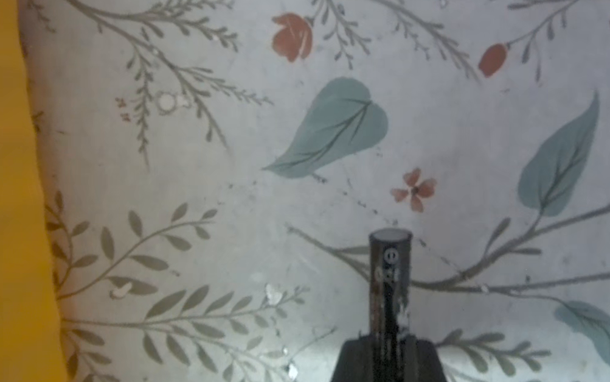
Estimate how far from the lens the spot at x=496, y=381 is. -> 11.2 cm
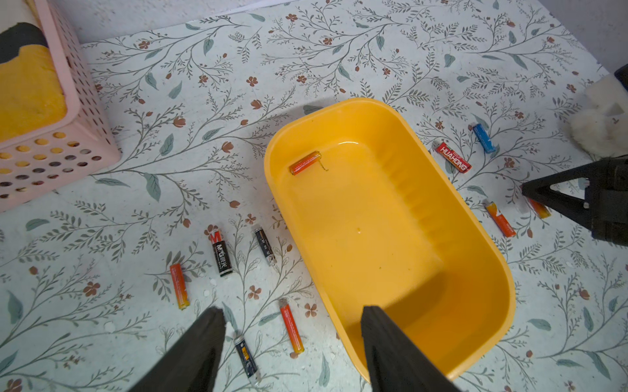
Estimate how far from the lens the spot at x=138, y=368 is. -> 20.7 cm
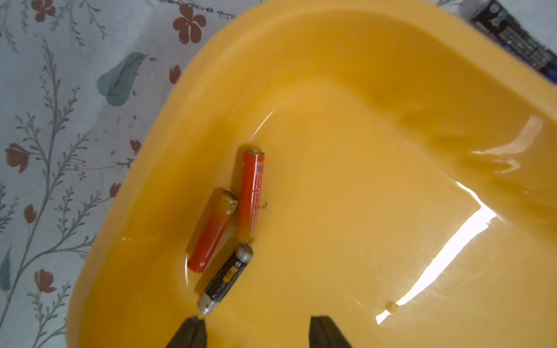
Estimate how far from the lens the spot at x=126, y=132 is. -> 14.2 cm
